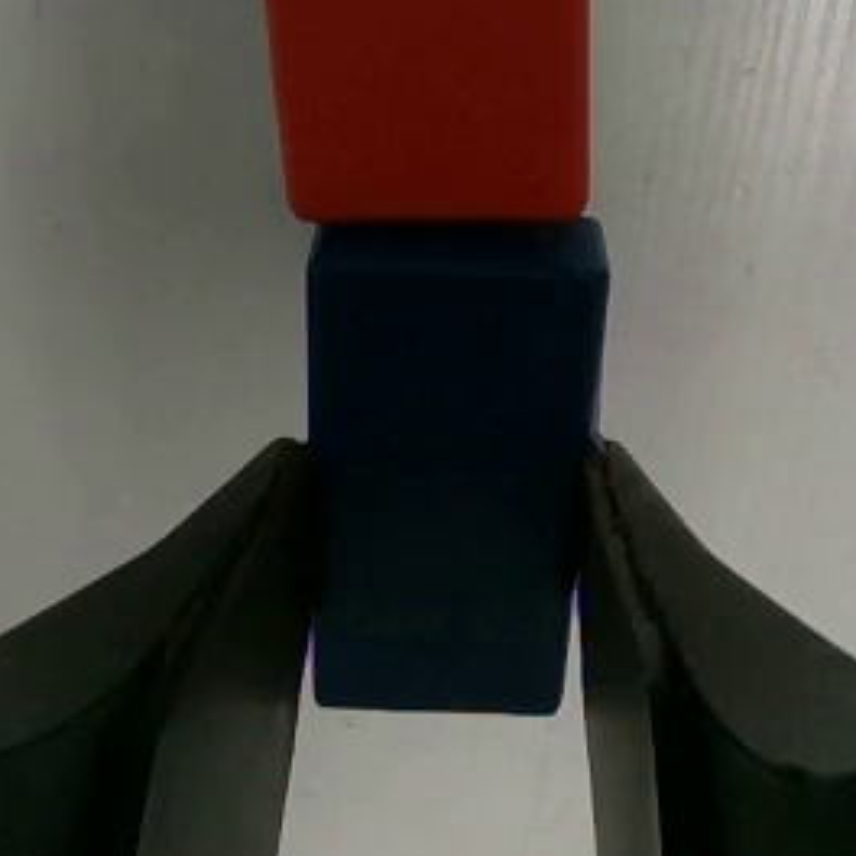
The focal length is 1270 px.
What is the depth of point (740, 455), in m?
0.24
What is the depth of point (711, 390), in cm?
23.4
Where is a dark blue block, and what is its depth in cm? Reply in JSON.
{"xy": [455, 335], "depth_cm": 12.8}
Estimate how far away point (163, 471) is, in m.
0.25
